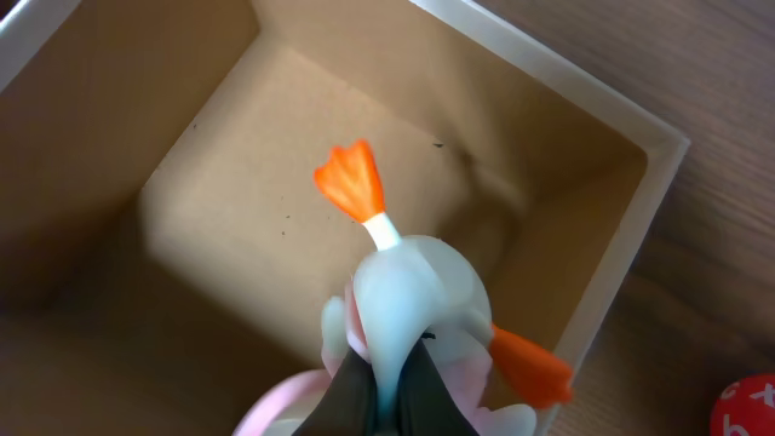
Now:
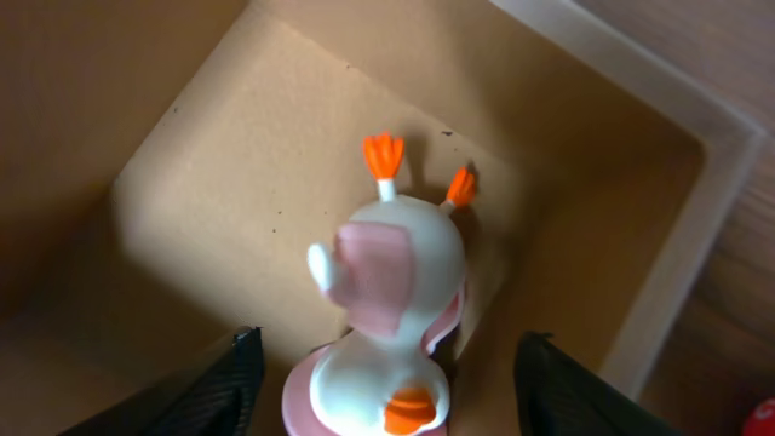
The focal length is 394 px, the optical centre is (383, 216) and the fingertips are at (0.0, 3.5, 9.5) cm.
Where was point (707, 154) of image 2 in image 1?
[648, 160]
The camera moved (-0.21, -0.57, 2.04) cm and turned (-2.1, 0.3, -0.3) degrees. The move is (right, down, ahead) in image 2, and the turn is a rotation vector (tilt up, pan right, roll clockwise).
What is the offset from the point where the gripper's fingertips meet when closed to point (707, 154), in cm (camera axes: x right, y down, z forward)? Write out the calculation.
Same point in image 1: (648, 160)
Lens distortion: small
Without the rotation = (648, 160) rotated by (2.1, -0.3, 0.3) degrees = (647, 147)
Parallax in x = 647 - 707 = -60 px
Pixels from centre = 647 - 383 = 264 px
Depth = (focal length * move right - pixels from centre * move ahead) / parallax = (394 * (-0.21) - 264 * 2.04) / (-60) = (-82.74 - 538.56) / (-60) = -621.3 / (-60) = 10.4 cm
Right of the camera ~ 8.7 cm
Down from the camera ~ -1.7 cm
Offset = (right, down, depth) - fingertips = (8.7, -1.7, 10.4) - (0.0, 3.5, 9.5) = (8.7, -5.2, 0.9) cm
Between the fingers? no
